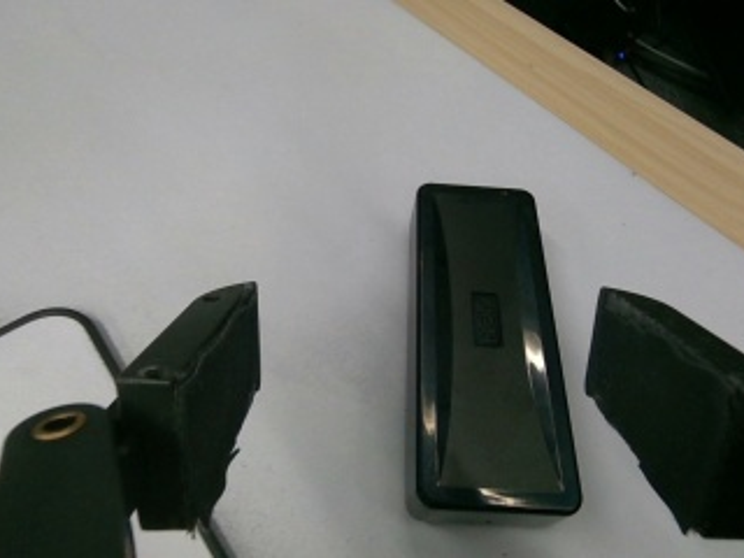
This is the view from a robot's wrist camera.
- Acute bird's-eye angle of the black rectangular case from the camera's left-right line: 88 deg
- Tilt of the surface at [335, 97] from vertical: 90 deg
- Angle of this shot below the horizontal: 58 deg
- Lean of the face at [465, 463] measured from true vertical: 88 deg
